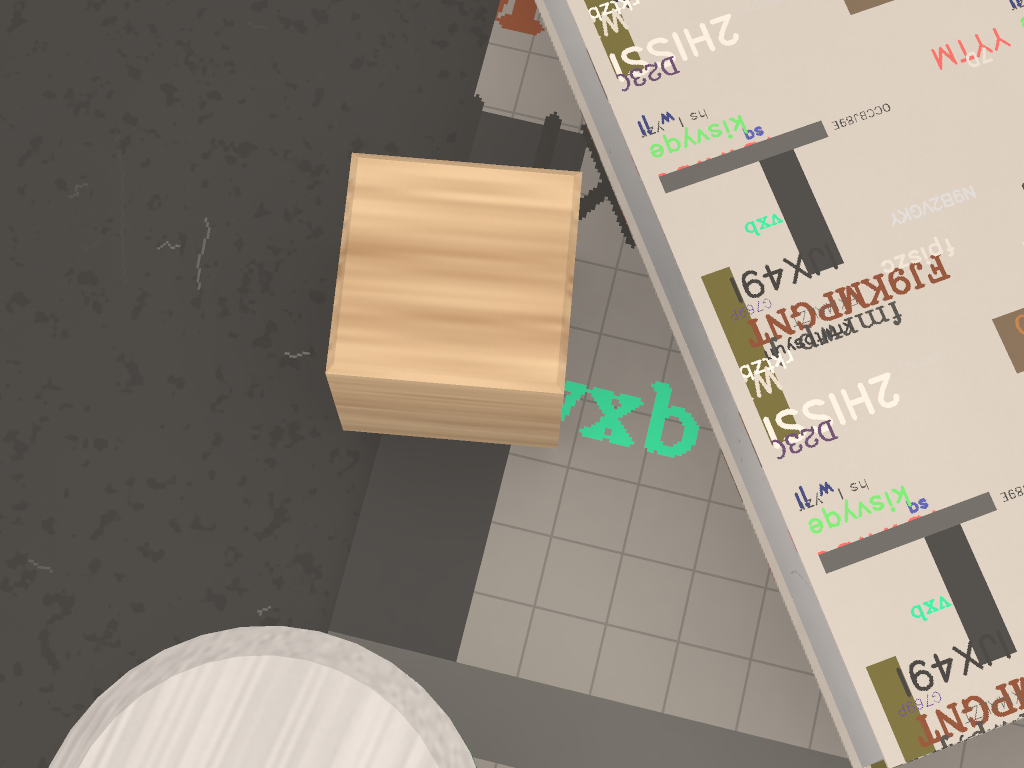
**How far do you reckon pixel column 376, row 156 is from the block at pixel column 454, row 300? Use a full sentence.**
The Euclidean distance from pixel column 376, row 156 to the block at pixel column 454, row 300 measures 3.0 cm.

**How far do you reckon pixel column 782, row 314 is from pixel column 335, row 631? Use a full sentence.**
The Euclidean distance from pixel column 782, row 314 to pixel column 335, row 631 measures 10.1 cm.

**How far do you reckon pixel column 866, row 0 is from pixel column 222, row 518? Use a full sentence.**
The Euclidean distance from pixel column 866, row 0 to pixel column 222, row 518 measures 15.6 cm.

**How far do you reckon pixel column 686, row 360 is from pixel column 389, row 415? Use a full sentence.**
The Euclidean distance from pixel column 686, row 360 to pixel column 389, row 415 measures 6.0 cm.

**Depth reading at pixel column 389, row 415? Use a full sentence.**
The estimated depth of pixel column 389, row 415 from the camera is 34.7 cm.

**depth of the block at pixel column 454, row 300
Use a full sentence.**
Relative to the camera, the block at pixel column 454, row 300 sits at a depth of 32.6 cm.

